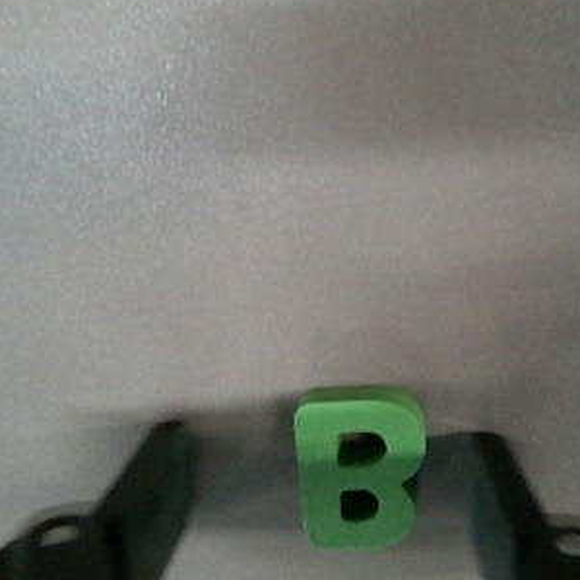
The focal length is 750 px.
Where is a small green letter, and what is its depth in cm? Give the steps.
Location: (359, 435)
Endpoints: (360, 388), (360, 547)
Size in the image = 547 - 388 = 159 px
True size ≈ 3.2 cm
Depth = focal length · true size / size in the image = 750 · 3.2 / 159 = 15.1 cm
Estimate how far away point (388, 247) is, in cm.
14.4
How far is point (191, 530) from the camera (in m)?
0.16
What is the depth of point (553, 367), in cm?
14.7
